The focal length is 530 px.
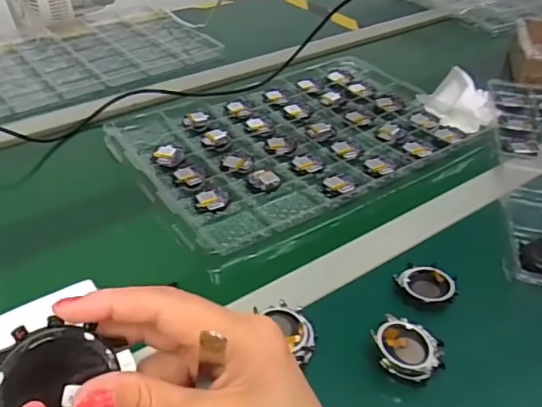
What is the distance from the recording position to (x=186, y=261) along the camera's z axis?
530 mm

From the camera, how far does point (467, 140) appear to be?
2.287 feet

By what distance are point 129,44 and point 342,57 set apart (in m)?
0.377

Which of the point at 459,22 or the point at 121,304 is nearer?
the point at 121,304

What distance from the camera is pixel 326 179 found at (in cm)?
63.5

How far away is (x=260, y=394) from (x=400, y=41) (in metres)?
1.066

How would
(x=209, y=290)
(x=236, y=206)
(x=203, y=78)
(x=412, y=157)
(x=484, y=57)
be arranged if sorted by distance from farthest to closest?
(x=484, y=57)
(x=203, y=78)
(x=412, y=157)
(x=236, y=206)
(x=209, y=290)

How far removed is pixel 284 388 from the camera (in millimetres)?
200

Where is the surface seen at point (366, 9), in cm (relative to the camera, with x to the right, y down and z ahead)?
(19.3, -39.0, 106.5)

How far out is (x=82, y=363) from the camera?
0.198m

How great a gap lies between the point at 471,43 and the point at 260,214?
709 mm

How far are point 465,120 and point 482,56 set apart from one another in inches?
14.74

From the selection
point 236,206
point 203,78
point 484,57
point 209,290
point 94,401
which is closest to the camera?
point 94,401

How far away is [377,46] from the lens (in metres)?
1.135

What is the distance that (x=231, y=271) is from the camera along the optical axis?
1.815ft

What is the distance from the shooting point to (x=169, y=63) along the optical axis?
0.882 meters

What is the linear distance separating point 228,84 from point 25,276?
43.2 centimetres

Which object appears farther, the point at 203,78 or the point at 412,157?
the point at 203,78

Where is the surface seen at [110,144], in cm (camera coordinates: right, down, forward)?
(-20.6, -7.6, 67.9)

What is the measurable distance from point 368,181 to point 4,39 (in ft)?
2.421

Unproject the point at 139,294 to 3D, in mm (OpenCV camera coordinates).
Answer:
(-50, 35, 201)

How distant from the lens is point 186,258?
531 mm

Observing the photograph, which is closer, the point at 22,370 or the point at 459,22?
the point at 22,370
